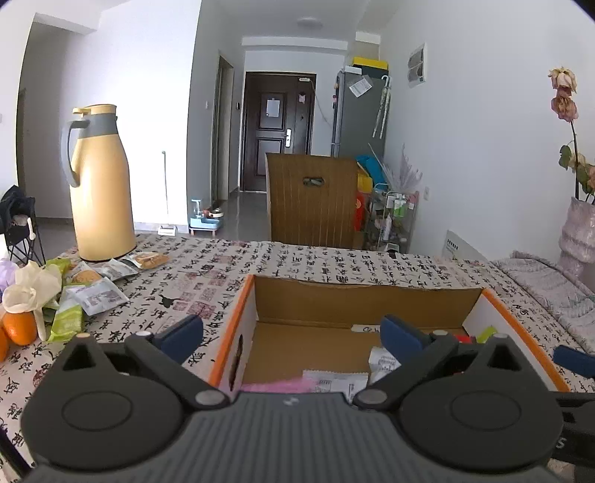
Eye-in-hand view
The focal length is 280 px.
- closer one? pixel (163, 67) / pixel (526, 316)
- pixel (526, 316)
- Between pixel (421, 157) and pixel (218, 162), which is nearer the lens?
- pixel (421, 157)
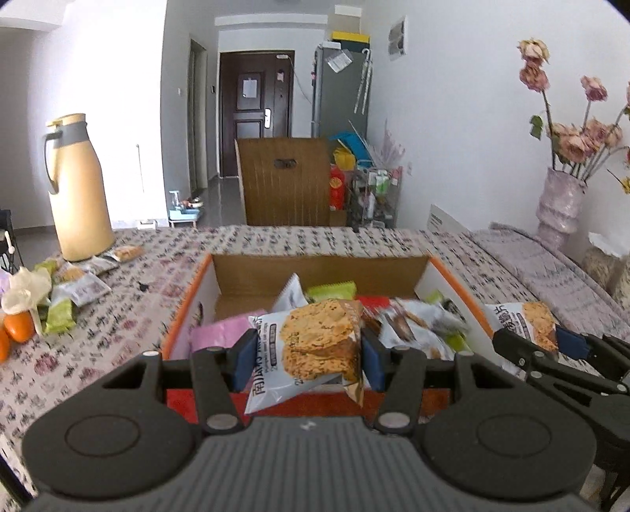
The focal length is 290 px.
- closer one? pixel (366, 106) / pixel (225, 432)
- pixel (225, 432)
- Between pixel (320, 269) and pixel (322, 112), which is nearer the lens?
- pixel (320, 269)
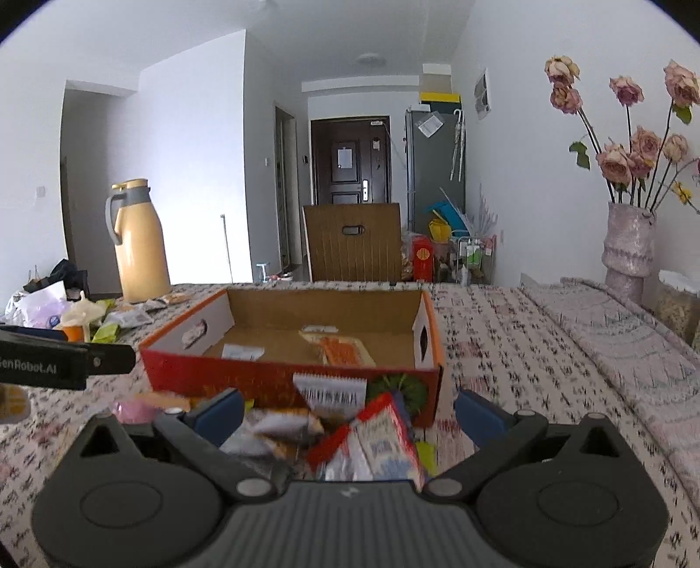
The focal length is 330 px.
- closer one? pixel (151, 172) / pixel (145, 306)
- pixel (145, 306)
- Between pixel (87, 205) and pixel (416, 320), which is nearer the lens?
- pixel (416, 320)
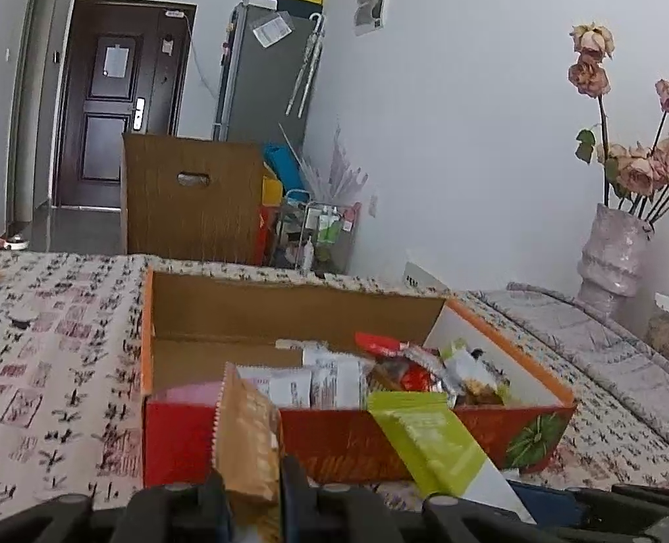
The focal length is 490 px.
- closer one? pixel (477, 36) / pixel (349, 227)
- pixel (477, 36)
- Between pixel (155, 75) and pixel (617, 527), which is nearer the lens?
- pixel (617, 527)
